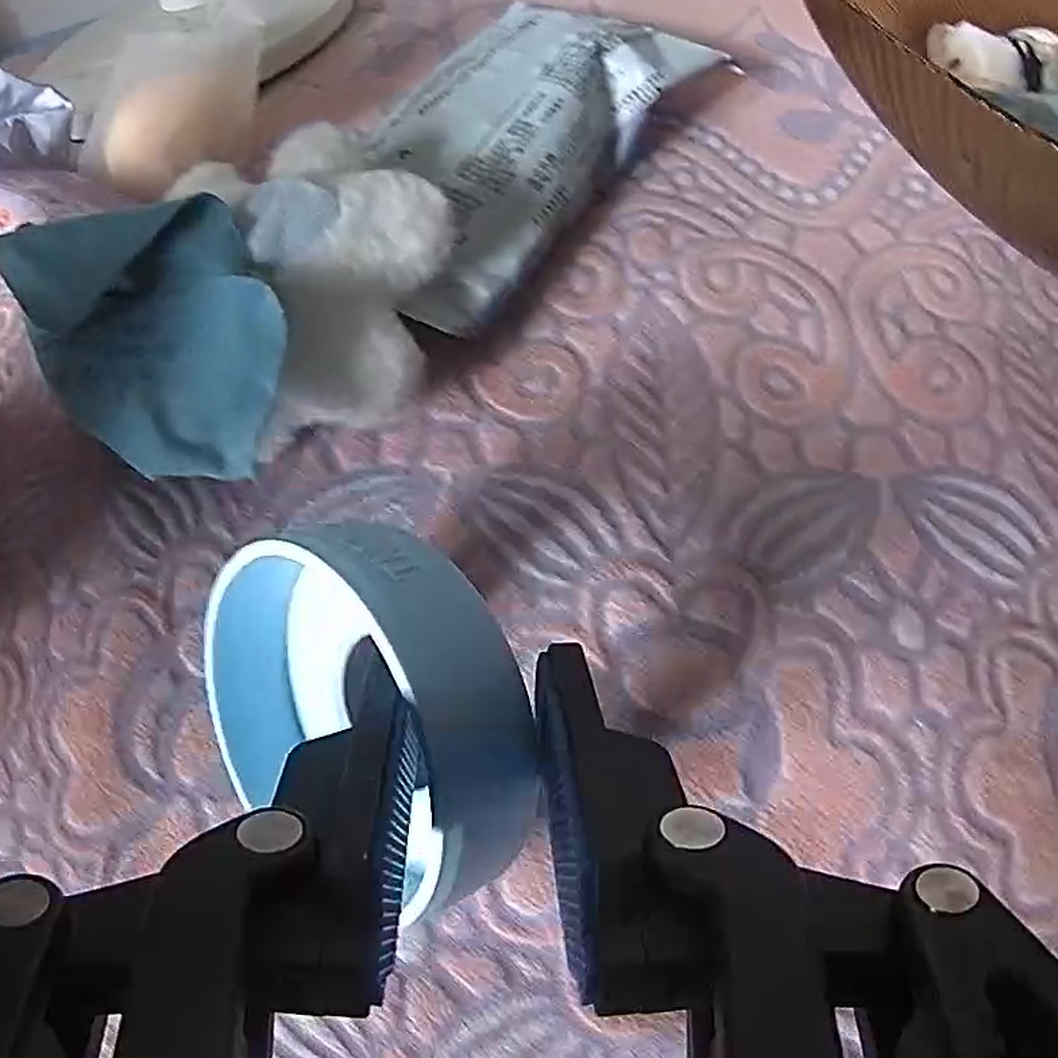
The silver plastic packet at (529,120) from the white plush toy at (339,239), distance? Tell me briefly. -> approx 7.0 cm
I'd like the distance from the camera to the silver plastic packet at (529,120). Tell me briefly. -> Around 21.2 cm.
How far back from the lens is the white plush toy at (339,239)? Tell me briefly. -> About 18.1 cm.
